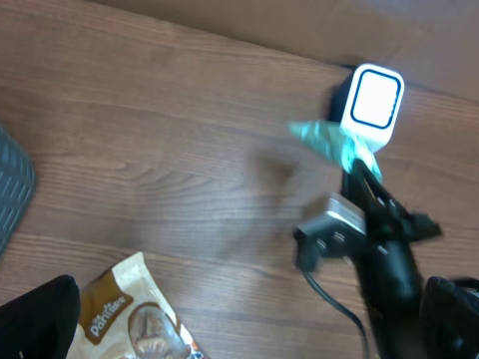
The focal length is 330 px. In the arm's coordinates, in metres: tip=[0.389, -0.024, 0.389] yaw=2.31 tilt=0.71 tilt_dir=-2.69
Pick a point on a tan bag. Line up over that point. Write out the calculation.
Tan bag: pixel (131, 328)
Going straight down, the gripper lands at: (180, 262)
Offset right in the image ~ -0.059 m
Offset up in the image ~ -0.081 m
Image right, in the arm's axes = (cos(yaw), sin(yaw)) = (cos(2.31), sin(2.31)) = (-0.674, 0.739)
Image up, in the arm's axes = (-sin(yaw), cos(yaw)) = (-0.739, -0.674)
Move = offset right * image right + offset up * image up = -0.059 * (-0.674, 0.739) + (-0.081) * (-0.739, -0.674) = (0.100, 0.011) m
Target = tip + move = (0.389, -0.024) + (0.100, 0.011) = (0.489, -0.013) m
Length of the move = sqrt(0.100**2 + 0.011**2) = 0.101 m
Already lined up (within 0.02 m)? 0.101 >= 0.02, so no
